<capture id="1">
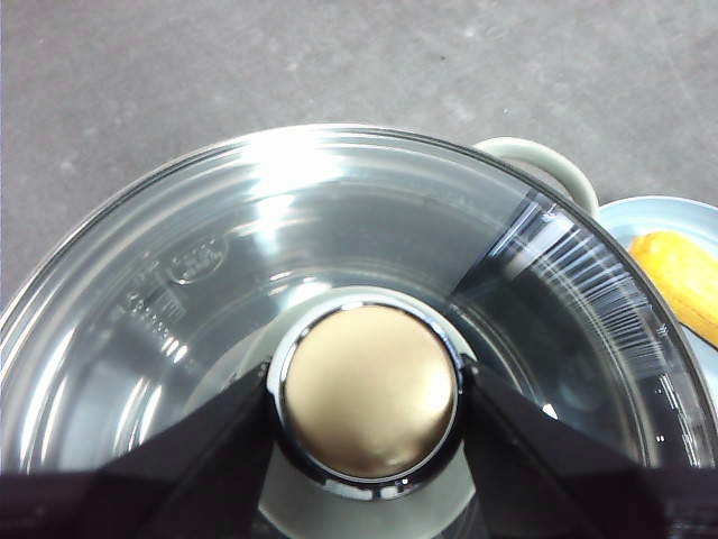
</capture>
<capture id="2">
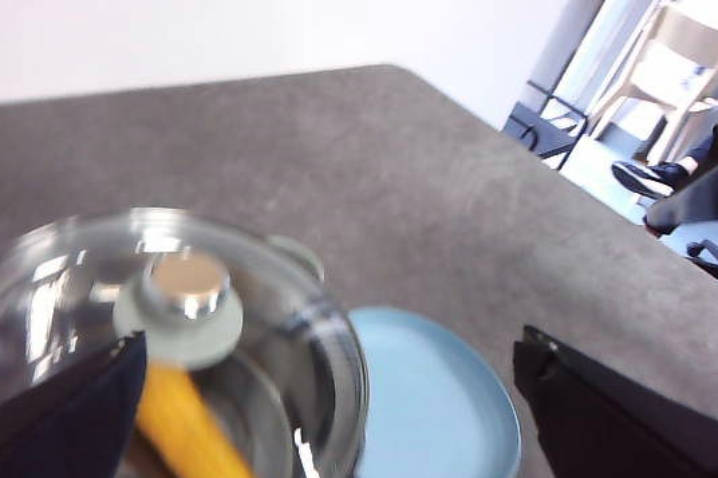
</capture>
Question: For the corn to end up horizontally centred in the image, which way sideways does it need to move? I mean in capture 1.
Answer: left

